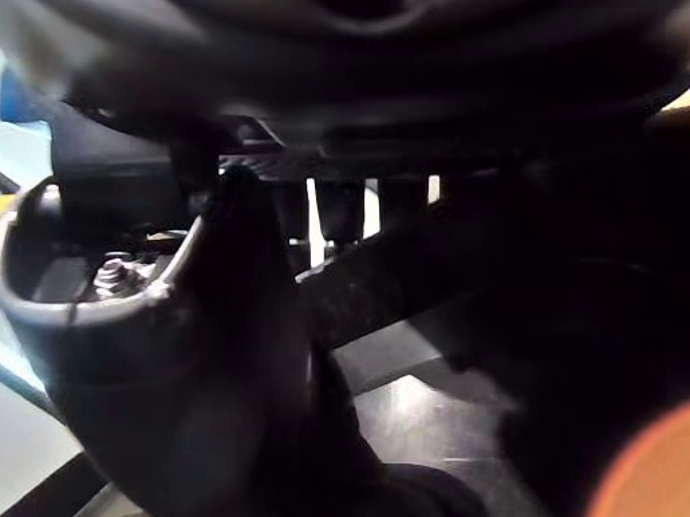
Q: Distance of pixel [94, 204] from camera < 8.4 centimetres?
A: Yes.
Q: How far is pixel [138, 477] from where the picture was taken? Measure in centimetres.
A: Roughly 6.8 centimetres.
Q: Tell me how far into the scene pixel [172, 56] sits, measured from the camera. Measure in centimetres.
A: Roughly 4.8 centimetres.
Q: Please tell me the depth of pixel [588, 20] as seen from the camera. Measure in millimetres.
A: Roughly 48 millimetres.
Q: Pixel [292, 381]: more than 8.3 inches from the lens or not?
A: No.
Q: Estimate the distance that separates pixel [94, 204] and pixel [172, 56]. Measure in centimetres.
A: Roughly 2.6 centimetres.
